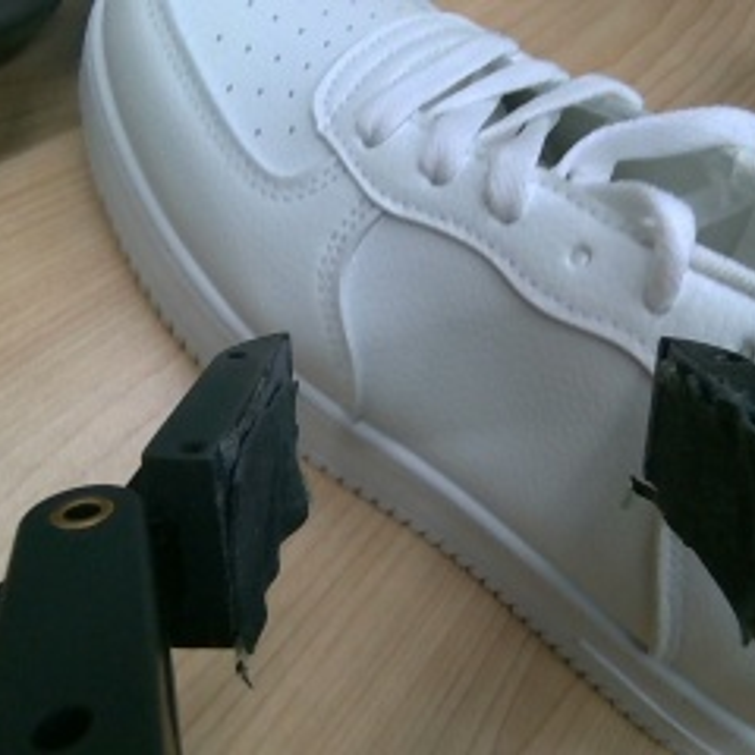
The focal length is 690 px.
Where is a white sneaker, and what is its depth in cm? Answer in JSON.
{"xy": [407, 199], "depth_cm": 13.3}
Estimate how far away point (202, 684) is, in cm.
14.9
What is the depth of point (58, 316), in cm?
16.9
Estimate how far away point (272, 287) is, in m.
0.146
